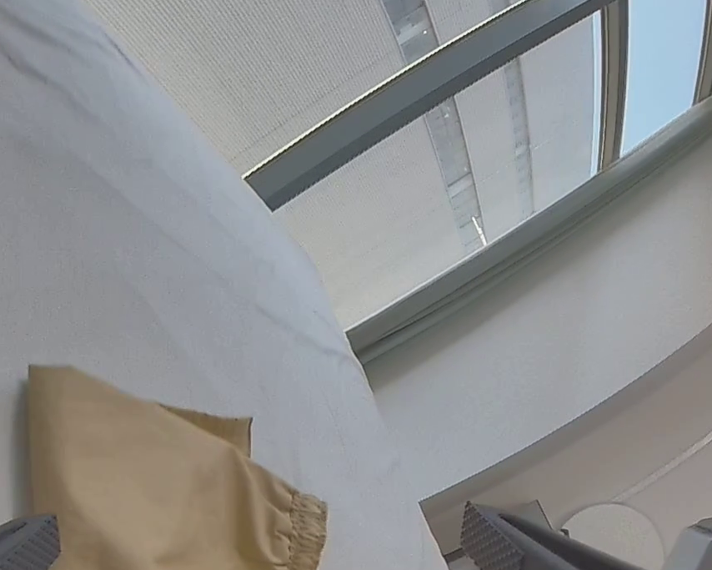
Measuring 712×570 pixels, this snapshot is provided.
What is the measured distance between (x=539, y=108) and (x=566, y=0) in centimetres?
45.0

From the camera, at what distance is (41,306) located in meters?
0.230

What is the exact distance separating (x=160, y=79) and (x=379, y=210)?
0.953 meters

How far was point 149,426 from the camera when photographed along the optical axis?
0.749 feet

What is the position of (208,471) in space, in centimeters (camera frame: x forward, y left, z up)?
(25.5, 9.3, -12.3)

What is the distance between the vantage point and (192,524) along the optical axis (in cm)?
22.1

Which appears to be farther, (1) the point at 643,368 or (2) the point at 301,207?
(1) the point at 643,368

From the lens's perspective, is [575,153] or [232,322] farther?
[575,153]

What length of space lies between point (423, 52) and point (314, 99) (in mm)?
421

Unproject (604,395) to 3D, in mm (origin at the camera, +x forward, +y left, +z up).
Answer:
(1834, -1130, -471)

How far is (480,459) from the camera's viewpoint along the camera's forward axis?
188.8cm

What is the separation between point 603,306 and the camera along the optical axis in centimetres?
197.0

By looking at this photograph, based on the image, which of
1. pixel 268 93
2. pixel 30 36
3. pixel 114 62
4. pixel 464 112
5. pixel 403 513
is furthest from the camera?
pixel 464 112

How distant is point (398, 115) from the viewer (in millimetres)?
1381

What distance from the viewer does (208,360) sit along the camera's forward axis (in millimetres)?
420

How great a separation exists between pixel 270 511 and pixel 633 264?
2.221 meters

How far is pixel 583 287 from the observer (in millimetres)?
2027

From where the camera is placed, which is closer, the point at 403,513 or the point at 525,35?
the point at 403,513

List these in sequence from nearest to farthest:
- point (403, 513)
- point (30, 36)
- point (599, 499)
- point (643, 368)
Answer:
1. point (30, 36)
2. point (403, 513)
3. point (643, 368)
4. point (599, 499)

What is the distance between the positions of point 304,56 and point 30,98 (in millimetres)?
1031

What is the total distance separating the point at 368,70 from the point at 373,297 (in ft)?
3.467

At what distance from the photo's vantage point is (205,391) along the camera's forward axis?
383mm

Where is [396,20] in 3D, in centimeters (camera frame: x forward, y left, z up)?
(126.6, -15.8, 82.8)
